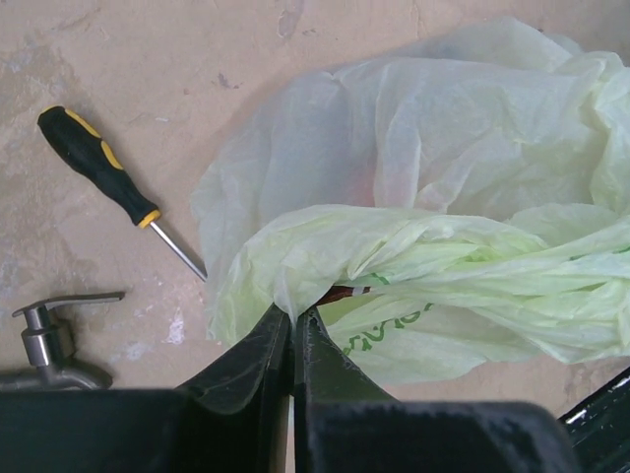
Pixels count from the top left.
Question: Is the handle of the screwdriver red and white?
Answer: No, the screwdriver's handle is black and yellow.

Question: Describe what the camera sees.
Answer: A dark gripper is at a pale green translucent plastic bag on a worn, pinkish-beige surface. A screwdriver lies to the left, with a metal tap-like fixture below it. Part of a shiny black object shows at the lower right.

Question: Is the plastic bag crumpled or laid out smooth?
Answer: Crumpled

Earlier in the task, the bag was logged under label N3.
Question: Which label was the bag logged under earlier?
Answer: N3

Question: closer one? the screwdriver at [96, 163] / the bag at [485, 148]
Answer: The bag.

